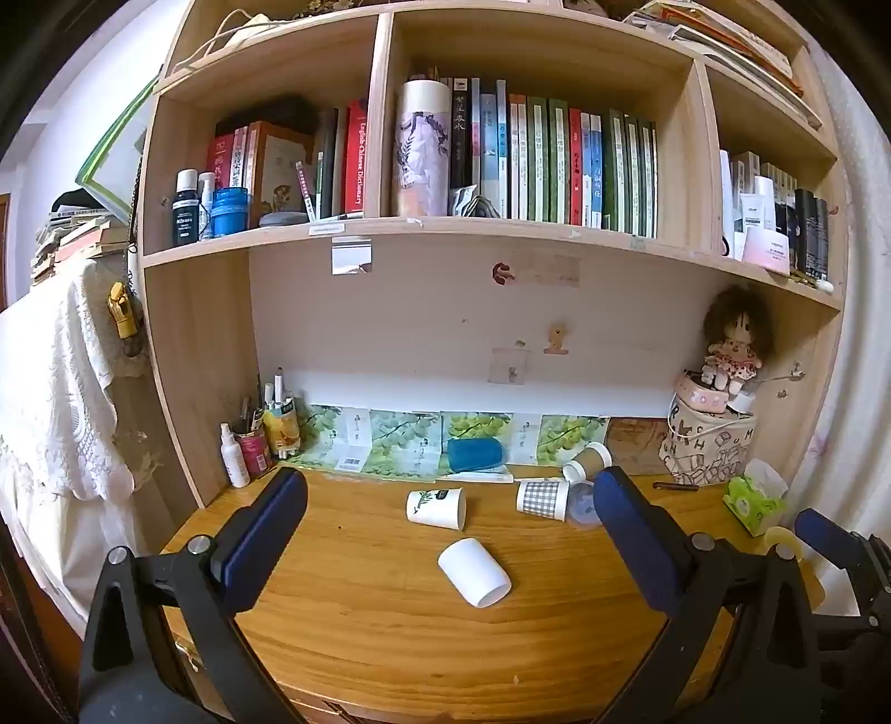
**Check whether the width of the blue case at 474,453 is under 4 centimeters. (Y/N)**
N.

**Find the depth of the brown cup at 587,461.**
61.0 centimeters.

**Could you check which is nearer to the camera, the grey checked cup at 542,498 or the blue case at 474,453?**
The grey checked cup.

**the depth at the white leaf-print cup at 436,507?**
50.2 centimeters.

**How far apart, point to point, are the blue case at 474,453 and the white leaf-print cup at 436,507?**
19.1 centimeters.

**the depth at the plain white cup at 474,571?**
38.4 centimeters.

